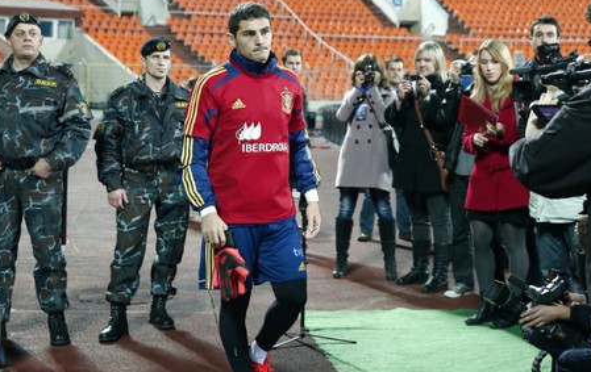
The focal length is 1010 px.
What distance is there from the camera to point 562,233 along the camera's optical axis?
6705mm

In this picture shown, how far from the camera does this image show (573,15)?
3628cm

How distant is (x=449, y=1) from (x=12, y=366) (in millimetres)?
32985

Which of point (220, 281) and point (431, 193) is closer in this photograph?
point (220, 281)

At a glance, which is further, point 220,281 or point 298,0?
point 298,0

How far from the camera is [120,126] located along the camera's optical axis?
6622 millimetres

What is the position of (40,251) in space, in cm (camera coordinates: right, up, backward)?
(-155, -40, -618)

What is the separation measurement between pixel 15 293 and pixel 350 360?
9.74ft

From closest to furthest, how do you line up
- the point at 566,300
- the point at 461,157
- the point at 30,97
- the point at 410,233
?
the point at 566,300 → the point at 30,97 → the point at 461,157 → the point at 410,233

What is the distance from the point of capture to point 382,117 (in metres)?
8.65

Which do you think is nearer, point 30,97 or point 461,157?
point 30,97

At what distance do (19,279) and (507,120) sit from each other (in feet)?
13.4

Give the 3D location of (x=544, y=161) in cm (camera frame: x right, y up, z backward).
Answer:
(77, 8, -315)

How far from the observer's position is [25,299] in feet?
24.6

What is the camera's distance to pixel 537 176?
3191mm

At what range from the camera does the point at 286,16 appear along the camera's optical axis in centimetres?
3338

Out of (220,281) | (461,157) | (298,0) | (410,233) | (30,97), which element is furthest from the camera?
(298,0)

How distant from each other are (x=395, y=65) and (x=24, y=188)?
158 inches

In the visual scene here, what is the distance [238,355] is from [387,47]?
28.1m

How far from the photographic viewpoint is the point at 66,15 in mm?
28724

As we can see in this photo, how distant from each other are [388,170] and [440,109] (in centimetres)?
81

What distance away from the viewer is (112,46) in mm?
28701

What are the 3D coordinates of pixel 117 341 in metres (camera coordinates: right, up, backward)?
(-1.12, -0.98, -6.41)
